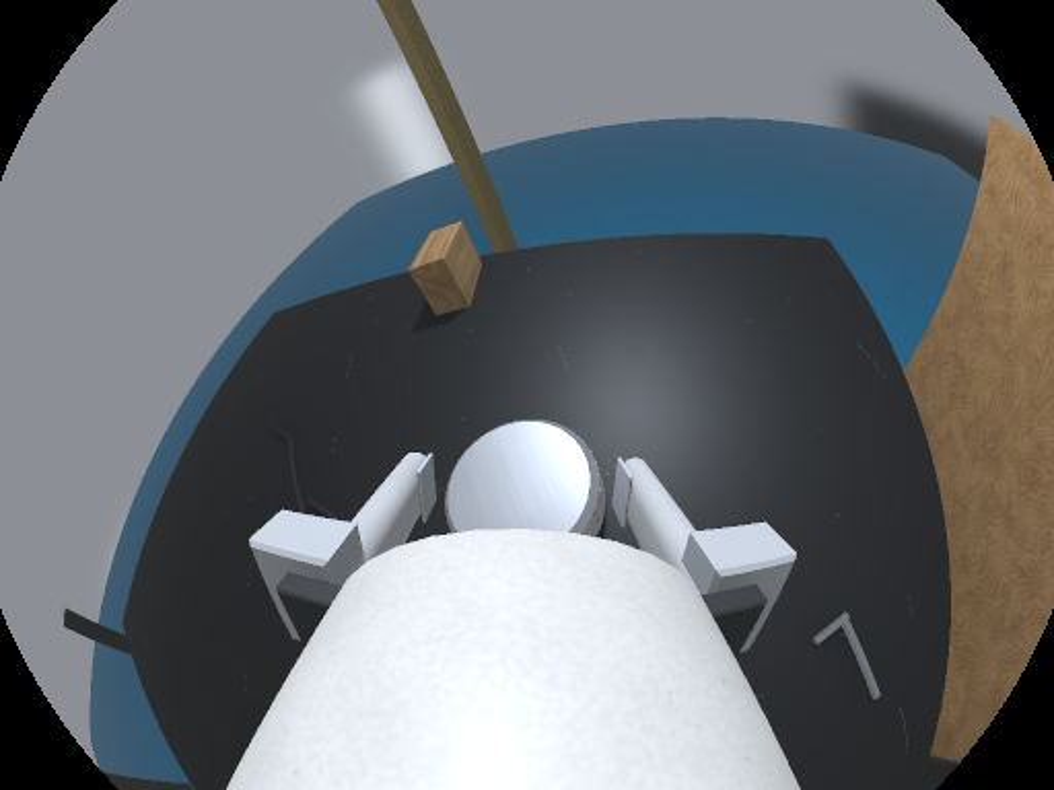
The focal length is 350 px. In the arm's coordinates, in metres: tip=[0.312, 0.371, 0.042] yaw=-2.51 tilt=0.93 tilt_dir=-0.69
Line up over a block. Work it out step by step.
Block: at (447, 268)
Going straight down, the gripper lands at: (555, 519)
Offset right in the picture: about -0.093 m
Offset up in the picture: about 0.238 m
Picture right, in the arm's axes = (cos(yaw), sin(yaw)) = (cos(-2.51), sin(-2.51)) = (-0.807, -0.590)
Picture up, in the arm's axes = (-sin(yaw), cos(yaw)) = (0.590, -0.807)
Move = offset right * picture right + offset up * picture up = -0.093 * (-0.807, -0.590) + 0.238 * (0.590, -0.807) = (0.215, -0.137) m
New position = tip + move = (0.312, 0.371) + (0.215, -0.137) = (0.527, 0.234) m
Length of the move = sqrt(0.215^2 + (-0.137)^2) = 0.255 m
Lined up before the move (within 0.02 m)? 0.255 >= 0.02, so no
